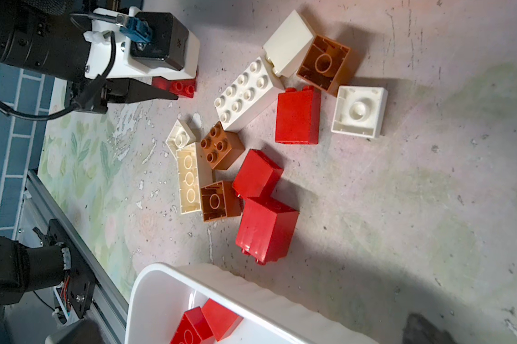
- tip-to-red lego near (298, 112) offset: right: 1.7 in / up: 0.2 in / forward: 6.6 in
- the small white square brick near (286, 48) horizontal side vs hand: right
- the small white square brick near (286, 48) distance from viewpoint: 10.1 in
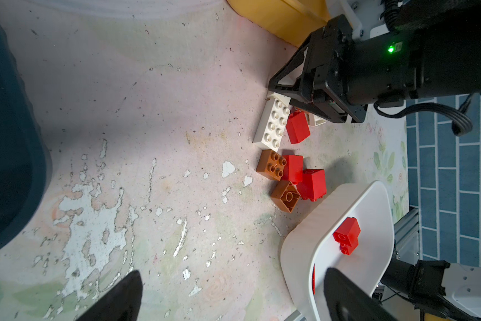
- the red lego near (311, 187) horizontal side vs hand: right
- the red lego near (311, 187) distance from viewpoint: 11.3 in
